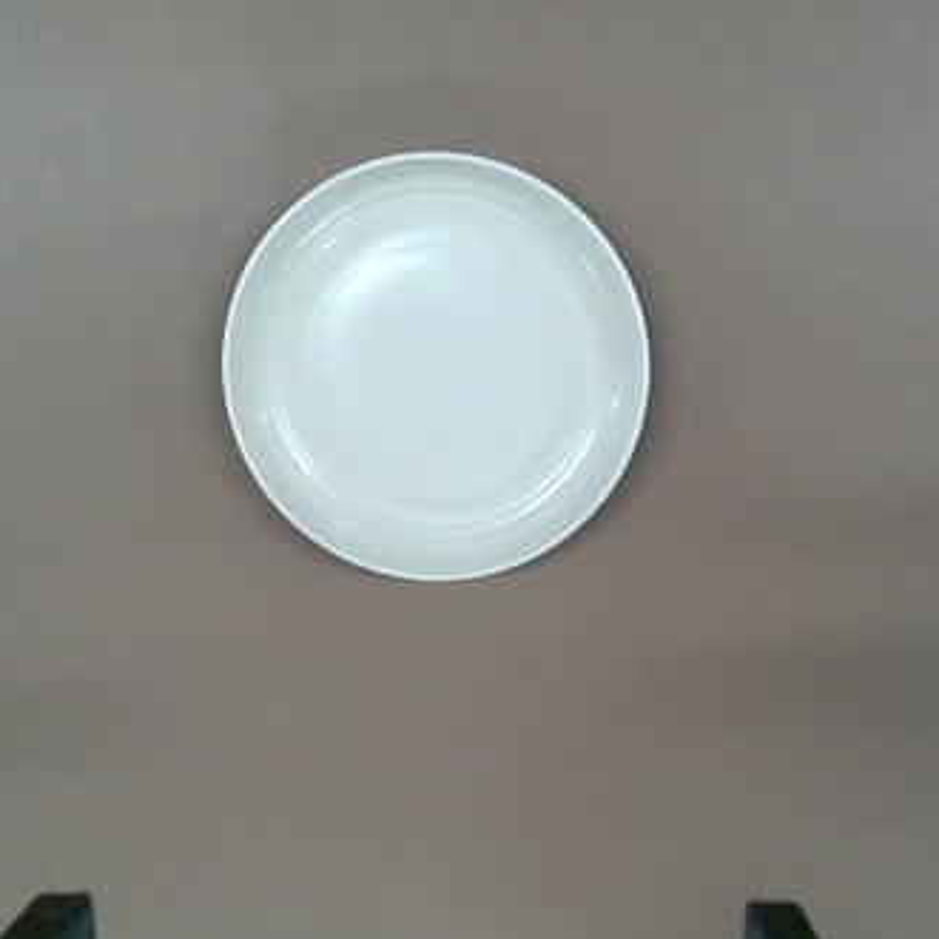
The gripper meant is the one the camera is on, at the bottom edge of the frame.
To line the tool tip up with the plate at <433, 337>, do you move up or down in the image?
up
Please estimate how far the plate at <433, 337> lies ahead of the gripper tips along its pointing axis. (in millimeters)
~379 mm
